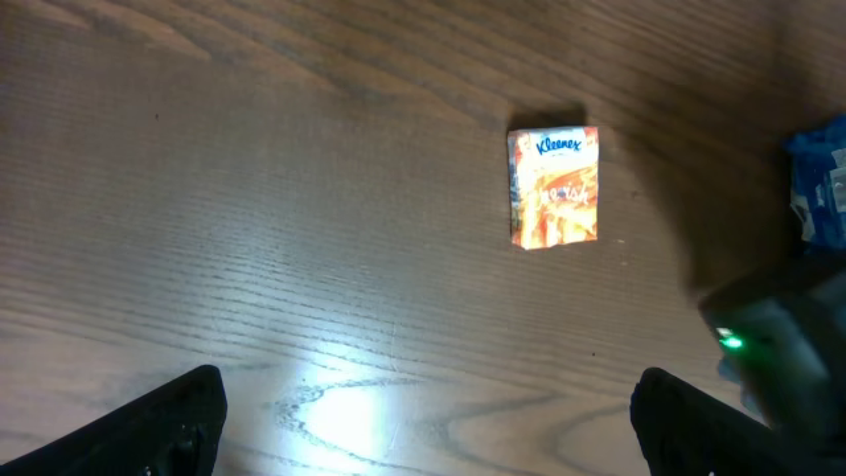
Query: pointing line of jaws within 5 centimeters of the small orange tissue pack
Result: No.
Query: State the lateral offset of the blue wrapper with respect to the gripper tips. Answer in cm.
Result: Right: 27.9 centimeters.
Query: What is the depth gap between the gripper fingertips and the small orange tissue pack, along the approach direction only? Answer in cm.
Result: 18.7 centimeters.
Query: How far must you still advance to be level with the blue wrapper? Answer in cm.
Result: 23.3 centimeters.
